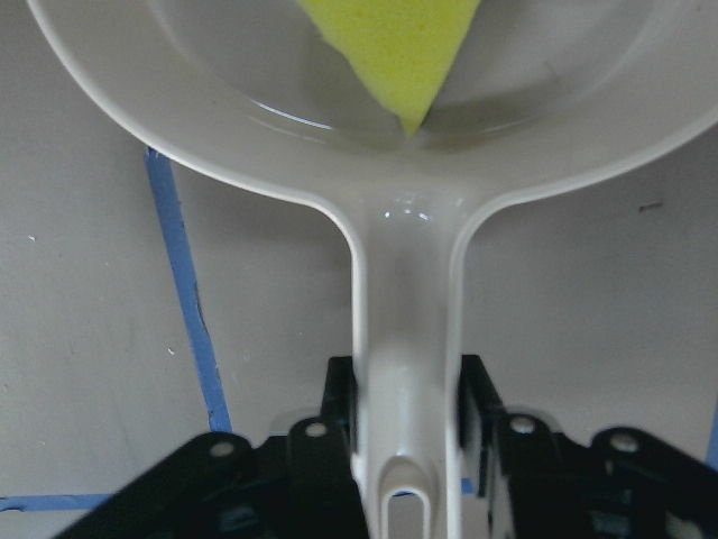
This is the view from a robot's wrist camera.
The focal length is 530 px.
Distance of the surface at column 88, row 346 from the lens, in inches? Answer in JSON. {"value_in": 9.6}
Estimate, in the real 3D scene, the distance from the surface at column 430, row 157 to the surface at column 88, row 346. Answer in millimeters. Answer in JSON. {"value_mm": 179}
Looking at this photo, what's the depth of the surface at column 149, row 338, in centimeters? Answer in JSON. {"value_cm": 24.1}
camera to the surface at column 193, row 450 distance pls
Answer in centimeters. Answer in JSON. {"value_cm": 10.2}
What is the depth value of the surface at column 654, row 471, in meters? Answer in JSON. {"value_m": 0.095}
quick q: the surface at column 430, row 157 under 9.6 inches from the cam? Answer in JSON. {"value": true}
